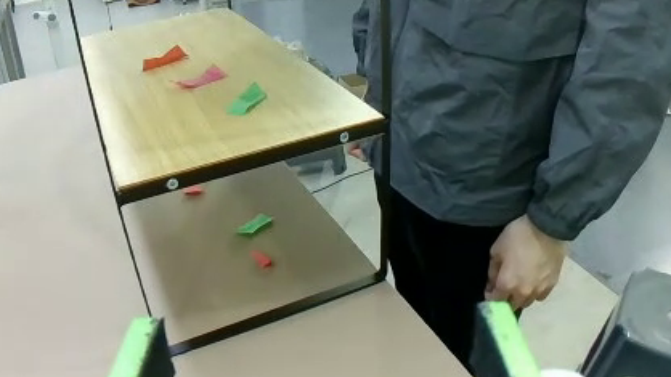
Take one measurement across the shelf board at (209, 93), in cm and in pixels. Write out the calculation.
Actual size ≈ 19.9 cm
Edge pixels: (98, 121), (313, 68)
Size in the image = √((313 − 98)² + (121 − 68)²) = 221 px
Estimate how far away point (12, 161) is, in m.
0.756
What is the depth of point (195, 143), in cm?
41.6
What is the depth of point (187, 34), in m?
0.655
